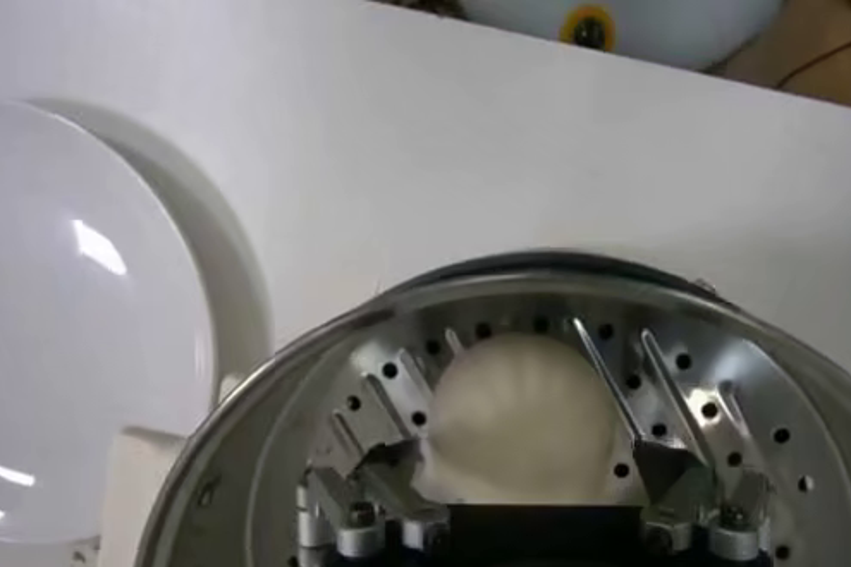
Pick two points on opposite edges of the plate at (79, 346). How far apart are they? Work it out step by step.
Physical span ≈ 30.2 cm
Edge pixels: (79, 128), (79, 536)
Span in the image = 536 − 128 = 408 px
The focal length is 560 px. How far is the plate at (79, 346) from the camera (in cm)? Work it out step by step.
Distance = focal length × physical span ÷ span in the image = 560 × 30.2 ÷ 408 = 41.5 cm
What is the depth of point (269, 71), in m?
0.37
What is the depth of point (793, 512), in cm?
24.9
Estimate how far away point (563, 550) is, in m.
0.15
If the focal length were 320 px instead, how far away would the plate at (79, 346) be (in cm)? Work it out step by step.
Distance = focal length × physical span ÷ span in the image = 320 × 30.2 ÷ 408 = 23.7 cm
